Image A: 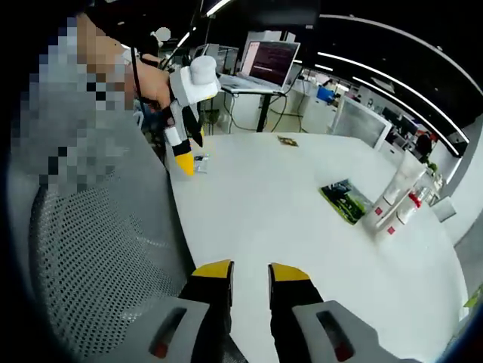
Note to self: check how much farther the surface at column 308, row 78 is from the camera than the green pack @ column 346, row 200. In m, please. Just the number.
3.857
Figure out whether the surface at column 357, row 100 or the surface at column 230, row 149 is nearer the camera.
surface at column 230, row 149
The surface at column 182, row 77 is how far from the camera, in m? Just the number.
0.174
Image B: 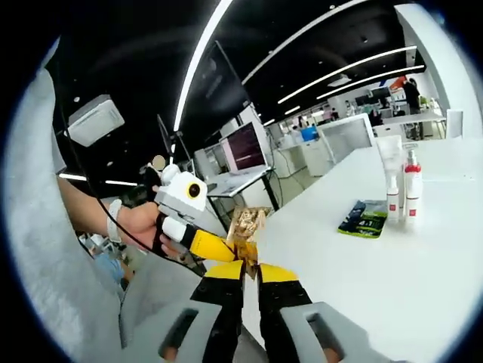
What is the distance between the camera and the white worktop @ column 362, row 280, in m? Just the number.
0.181
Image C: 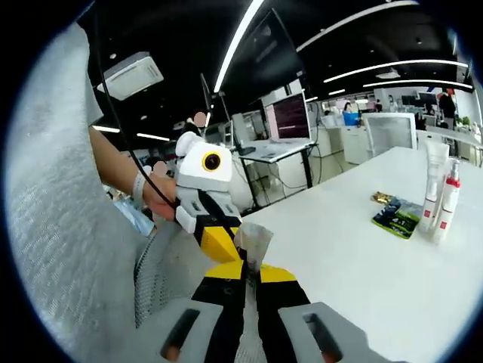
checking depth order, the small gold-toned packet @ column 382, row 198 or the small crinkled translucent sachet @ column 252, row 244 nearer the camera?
small crinkled translucent sachet
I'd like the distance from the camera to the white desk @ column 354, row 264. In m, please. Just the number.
0.214
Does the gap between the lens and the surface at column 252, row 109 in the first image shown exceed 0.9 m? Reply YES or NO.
YES
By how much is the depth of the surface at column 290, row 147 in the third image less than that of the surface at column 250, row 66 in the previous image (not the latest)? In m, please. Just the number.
1.789
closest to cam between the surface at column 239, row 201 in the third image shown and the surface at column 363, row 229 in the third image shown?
surface at column 363, row 229 in the third image shown
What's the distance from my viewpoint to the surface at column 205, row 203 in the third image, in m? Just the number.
0.203
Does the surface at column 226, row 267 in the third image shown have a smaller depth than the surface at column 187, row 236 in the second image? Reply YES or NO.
YES
